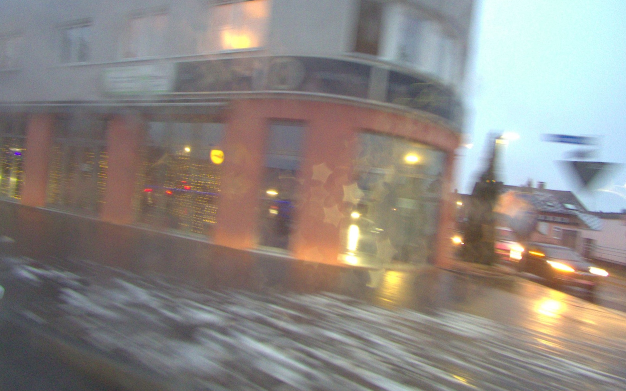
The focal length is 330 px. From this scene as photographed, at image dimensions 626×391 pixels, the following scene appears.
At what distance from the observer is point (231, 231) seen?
24.5 ft

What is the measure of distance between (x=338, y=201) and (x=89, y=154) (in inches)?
311

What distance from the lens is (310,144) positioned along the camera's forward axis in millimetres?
7022

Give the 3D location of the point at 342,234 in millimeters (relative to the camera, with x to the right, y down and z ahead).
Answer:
(635, 790, 6995)

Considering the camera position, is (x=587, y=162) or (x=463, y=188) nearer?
(x=587, y=162)

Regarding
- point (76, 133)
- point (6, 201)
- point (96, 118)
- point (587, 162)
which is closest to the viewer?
point (587, 162)

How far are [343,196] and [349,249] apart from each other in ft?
3.60

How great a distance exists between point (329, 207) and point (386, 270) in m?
1.93

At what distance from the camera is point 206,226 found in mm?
8052

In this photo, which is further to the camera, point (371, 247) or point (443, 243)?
point (371, 247)

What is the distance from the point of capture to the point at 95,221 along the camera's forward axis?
919 centimetres

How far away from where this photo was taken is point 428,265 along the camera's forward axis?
845 centimetres

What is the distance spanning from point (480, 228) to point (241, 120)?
7.32 m

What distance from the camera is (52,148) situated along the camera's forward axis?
34.8 feet

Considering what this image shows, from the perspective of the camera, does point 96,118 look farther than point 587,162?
Yes

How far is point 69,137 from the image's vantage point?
10.2 metres

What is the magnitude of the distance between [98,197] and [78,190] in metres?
0.77

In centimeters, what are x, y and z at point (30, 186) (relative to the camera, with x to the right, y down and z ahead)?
(-912, -26, 1066)

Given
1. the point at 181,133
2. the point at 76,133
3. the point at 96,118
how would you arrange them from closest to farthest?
the point at 181,133
the point at 96,118
the point at 76,133

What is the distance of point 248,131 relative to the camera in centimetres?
742

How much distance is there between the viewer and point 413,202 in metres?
7.83

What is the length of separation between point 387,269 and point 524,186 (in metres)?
38.2

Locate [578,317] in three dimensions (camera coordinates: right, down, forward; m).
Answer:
(5.68, 2.50, 6.96)
